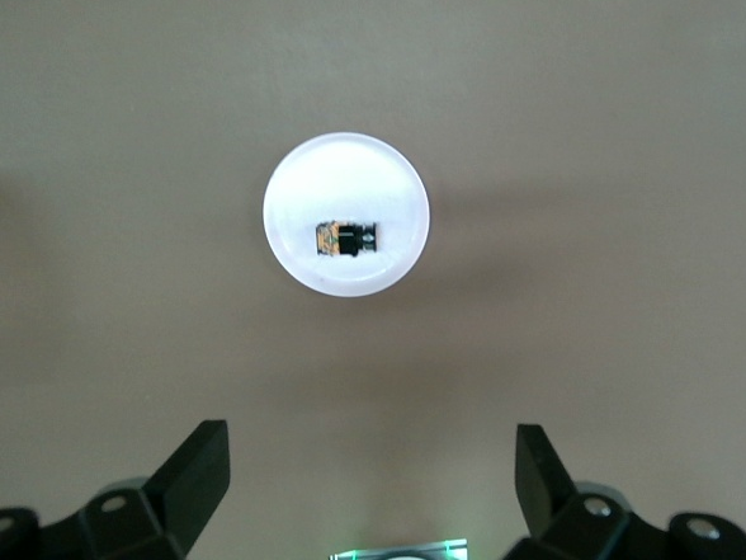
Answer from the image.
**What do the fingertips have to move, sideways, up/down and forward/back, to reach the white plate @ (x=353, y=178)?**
Left: 4.8 cm / up: 10.2 cm / forward: 40.1 cm

